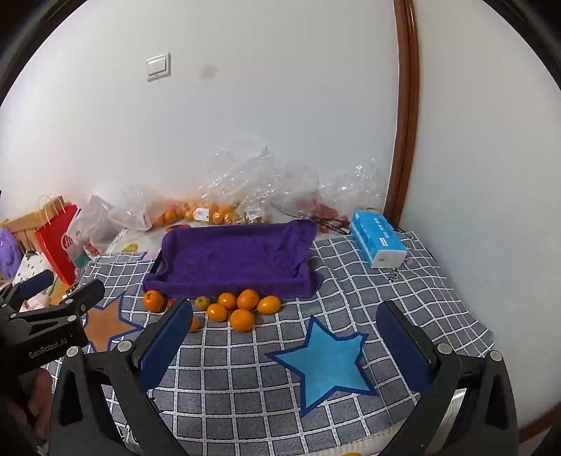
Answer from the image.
**The spot at pixel (372, 359) and the spot at pixel (289, 155): which is further from the camera?**
spot at pixel (289, 155)

**What is the depth value of the spot at pixel (154, 329), in centimeters? Leave out the unit.**
7.7

**Depth comparison between the spot at pixel (404, 356) and the spot at pixel (116, 246): which is farther?**
spot at pixel (116, 246)

**What's the depth of the spot at pixel (178, 214) in this frame, in centimeters? Leave out the unit.**
63.6

**How far does the camera sit from the spot at pixel (398, 118), in centimeters? Leave out the unit.**
56.8

**Estimate the true distance between the spot at pixel (372, 359) and the spot at pixel (116, 246). Use centimeters. Leave out the unit.**
70.8

**Quick check: how far is the spot at pixel (178, 214) from the spot at pixel (154, 329), in centimeters? Leave out the unit.**
63.8

